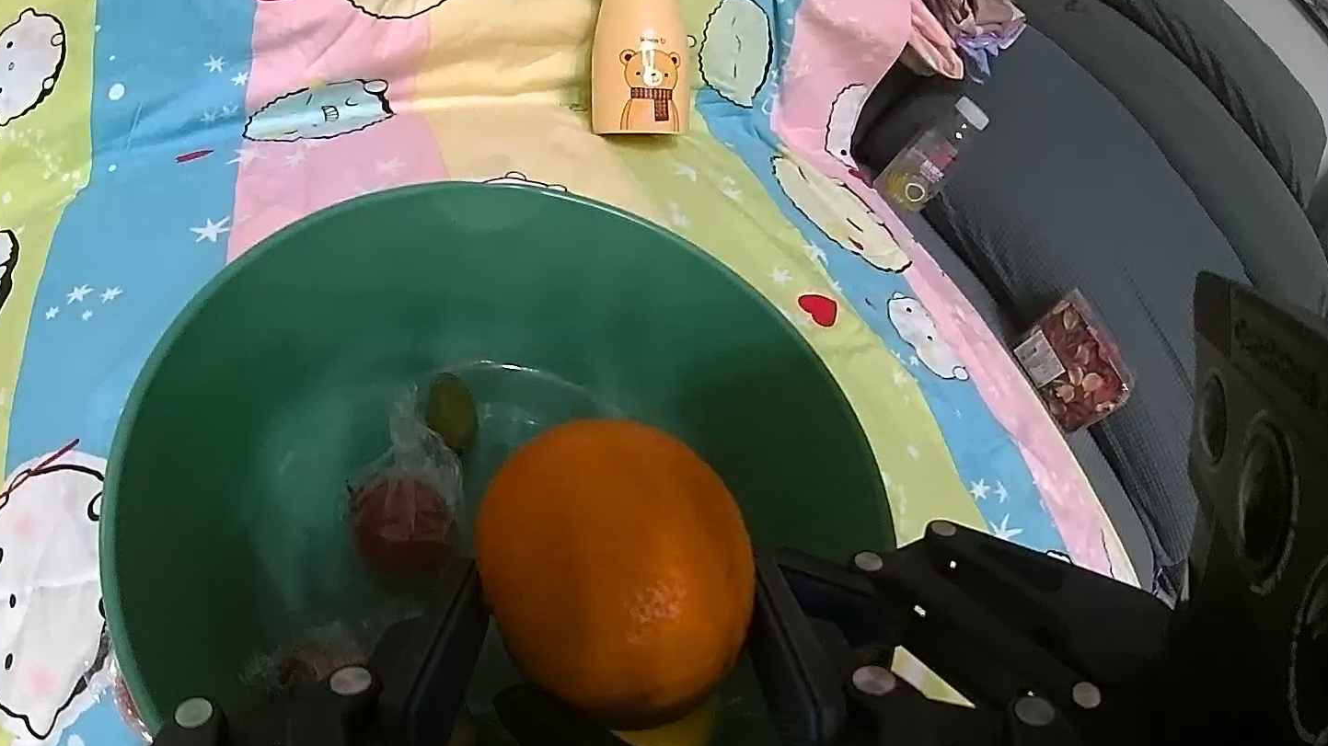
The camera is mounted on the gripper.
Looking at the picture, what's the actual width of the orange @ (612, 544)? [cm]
Roughly 5.0 cm
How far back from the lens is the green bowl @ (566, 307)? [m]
Roughly 0.202 m
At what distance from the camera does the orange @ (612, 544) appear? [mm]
Roughly 94 mm
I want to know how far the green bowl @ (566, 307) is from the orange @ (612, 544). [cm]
Roughly 12.6 cm
